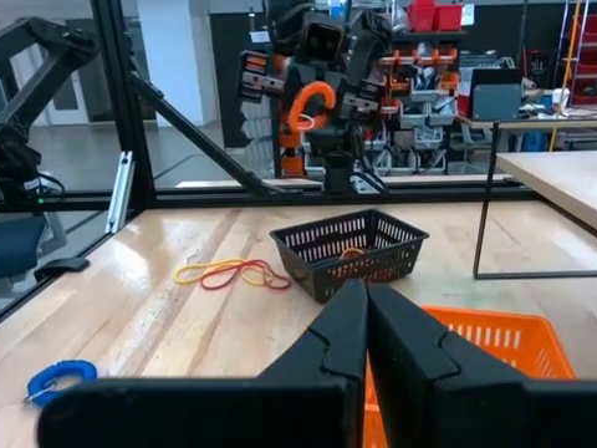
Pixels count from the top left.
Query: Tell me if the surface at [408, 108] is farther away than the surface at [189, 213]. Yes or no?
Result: yes
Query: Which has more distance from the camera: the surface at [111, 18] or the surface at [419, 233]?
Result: surface at [111, 18]
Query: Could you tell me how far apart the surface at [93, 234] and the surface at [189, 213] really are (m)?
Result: 0.153
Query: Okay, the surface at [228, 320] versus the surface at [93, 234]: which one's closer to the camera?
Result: surface at [228, 320]
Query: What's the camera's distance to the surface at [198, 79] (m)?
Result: 3.936
